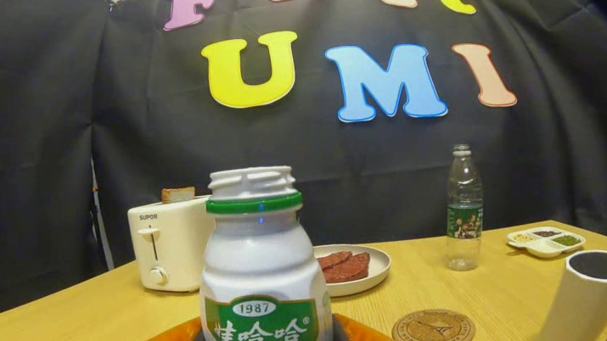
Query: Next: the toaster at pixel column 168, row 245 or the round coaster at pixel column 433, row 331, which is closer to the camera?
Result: the round coaster
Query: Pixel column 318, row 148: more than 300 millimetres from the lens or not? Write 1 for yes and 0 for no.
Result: 1
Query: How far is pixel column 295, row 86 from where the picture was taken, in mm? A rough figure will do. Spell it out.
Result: seven hundred sixty-nine millimetres
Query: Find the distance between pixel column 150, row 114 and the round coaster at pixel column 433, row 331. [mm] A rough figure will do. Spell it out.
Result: eight hundred fifty-nine millimetres
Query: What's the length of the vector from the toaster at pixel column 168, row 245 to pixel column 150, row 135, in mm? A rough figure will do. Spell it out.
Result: five hundred seven millimetres
